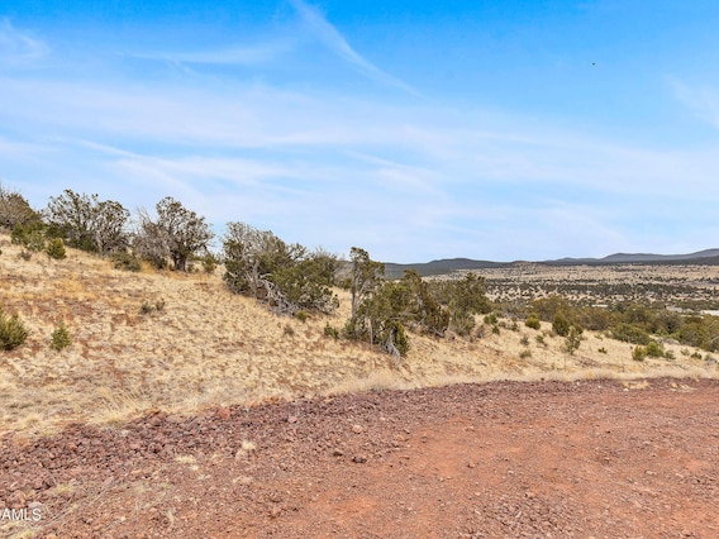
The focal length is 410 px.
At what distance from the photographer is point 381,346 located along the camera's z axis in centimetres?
2069

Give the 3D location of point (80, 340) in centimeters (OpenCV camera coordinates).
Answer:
(-939, 242, 1358)

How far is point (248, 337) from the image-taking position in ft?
59.7

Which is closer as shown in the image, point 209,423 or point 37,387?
point 209,423

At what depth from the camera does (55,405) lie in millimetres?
9626

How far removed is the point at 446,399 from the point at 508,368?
16006 mm

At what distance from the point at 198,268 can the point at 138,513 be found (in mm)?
27540

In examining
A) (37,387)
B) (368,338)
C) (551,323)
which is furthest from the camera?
(551,323)

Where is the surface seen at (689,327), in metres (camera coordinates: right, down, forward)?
(25.76, 4.54, 33.25)

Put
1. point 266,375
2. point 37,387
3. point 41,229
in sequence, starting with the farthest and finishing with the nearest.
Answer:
point 41,229 → point 266,375 → point 37,387

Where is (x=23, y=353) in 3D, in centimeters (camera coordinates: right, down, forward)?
(-997, 251, 1192)

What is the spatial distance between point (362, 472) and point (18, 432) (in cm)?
439

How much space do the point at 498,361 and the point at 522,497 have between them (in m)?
19.7

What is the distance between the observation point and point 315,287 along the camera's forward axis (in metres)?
23.5

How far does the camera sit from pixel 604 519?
3512 mm

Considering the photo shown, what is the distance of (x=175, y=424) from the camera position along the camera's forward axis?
16.9 ft

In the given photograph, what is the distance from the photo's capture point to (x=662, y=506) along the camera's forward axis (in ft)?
12.3

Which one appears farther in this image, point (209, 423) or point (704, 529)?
point (209, 423)

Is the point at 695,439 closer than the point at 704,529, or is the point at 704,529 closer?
the point at 704,529

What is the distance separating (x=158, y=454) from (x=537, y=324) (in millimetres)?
29632

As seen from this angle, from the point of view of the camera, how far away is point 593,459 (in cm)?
465

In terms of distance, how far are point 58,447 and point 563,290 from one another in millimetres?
75929

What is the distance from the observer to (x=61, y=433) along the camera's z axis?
4869 mm
